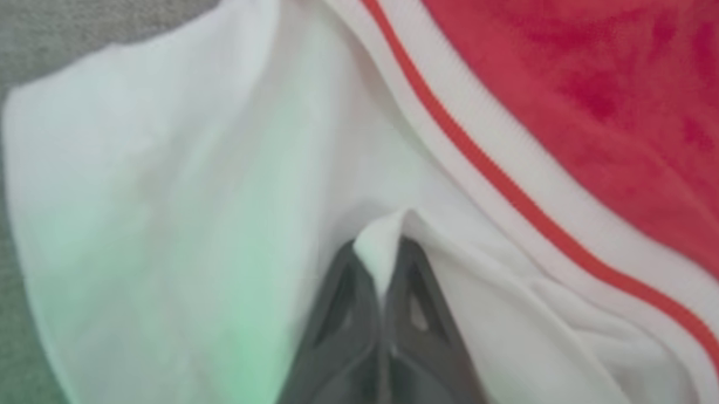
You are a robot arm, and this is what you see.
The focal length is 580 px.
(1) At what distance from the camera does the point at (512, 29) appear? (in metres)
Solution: The depth is 0.113 meters.
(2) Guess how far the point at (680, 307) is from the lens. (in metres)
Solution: I'd say 0.116 meters.
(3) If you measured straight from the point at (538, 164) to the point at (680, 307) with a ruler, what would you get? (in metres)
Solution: They're about 0.042 meters apart.
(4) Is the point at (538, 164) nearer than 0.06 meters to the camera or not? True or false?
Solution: false
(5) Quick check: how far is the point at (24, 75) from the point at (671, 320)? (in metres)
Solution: It's about 0.128 meters.
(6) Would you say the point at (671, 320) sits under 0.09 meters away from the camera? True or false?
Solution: false
